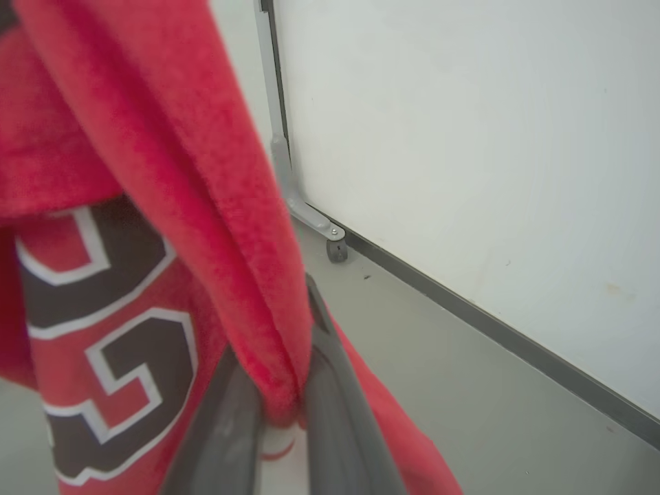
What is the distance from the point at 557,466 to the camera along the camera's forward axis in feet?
1.522

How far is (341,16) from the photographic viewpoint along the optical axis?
53.9 cm

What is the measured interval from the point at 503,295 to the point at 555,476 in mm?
262

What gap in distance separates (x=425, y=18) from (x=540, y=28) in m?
0.141

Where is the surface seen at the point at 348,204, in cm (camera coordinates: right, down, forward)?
(3.7, -9.4, 74.8)

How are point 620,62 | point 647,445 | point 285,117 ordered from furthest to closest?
point 285,117 > point 647,445 > point 620,62

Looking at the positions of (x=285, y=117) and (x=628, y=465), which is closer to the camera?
(x=628, y=465)

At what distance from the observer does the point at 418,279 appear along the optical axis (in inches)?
27.15

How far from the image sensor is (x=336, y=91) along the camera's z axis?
61.9 cm

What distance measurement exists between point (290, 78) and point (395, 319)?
20.46 inches

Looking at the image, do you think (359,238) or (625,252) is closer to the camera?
(625,252)

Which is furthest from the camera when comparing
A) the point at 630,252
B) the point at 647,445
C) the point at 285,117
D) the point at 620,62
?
the point at 285,117

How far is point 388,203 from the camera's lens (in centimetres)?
65.8

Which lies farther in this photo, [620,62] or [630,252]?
[630,252]

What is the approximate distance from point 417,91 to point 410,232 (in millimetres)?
242

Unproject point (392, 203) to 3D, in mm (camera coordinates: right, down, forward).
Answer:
(113, -83, 648)

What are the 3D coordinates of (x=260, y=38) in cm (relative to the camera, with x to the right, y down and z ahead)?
(-12.9, -38.2, 62.8)

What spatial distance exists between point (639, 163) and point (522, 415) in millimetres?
375

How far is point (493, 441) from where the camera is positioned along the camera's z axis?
0.492 metres

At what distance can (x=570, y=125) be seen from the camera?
39.1 cm

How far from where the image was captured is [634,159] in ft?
1.188

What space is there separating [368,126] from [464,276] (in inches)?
12.11

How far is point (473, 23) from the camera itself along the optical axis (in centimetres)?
41.4
